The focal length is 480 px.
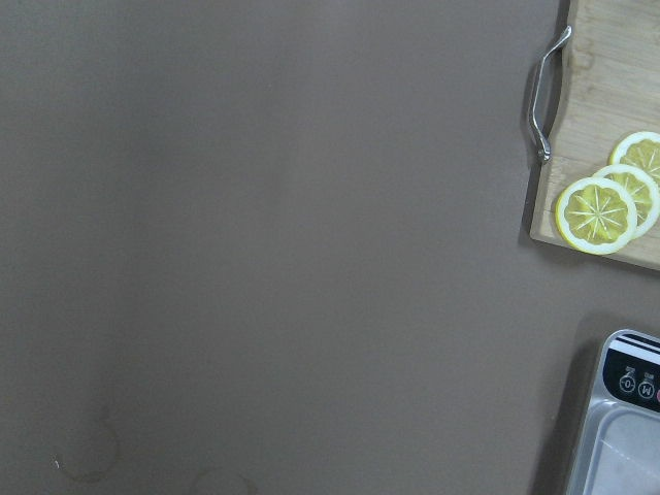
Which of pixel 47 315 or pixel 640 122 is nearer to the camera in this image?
pixel 47 315

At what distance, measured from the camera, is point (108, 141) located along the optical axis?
366mm

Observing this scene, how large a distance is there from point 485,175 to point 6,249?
1.200 ft

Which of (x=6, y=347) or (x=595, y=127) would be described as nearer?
(x=6, y=347)

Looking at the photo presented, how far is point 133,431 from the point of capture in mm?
342

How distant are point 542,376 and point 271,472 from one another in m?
0.213

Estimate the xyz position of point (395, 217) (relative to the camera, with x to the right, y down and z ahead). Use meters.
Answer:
(0.050, -0.026, 0.370)

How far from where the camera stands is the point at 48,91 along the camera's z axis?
36.8cm

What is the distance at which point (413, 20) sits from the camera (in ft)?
1.279

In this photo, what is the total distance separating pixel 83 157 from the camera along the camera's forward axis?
0.363 m

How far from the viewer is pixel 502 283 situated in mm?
368

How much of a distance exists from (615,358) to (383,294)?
0.172 metres

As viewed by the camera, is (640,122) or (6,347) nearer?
(6,347)

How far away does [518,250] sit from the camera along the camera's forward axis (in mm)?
372

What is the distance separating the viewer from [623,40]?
0.380m

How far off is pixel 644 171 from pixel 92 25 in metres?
0.439

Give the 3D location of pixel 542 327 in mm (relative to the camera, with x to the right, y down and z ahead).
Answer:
(162, 59, 366)

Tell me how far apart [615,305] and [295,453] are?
268 millimetres

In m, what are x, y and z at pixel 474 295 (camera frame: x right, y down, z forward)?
(0.110, 0.034, 0.366)

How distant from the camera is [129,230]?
0.359 m

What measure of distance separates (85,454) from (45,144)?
23.0cm
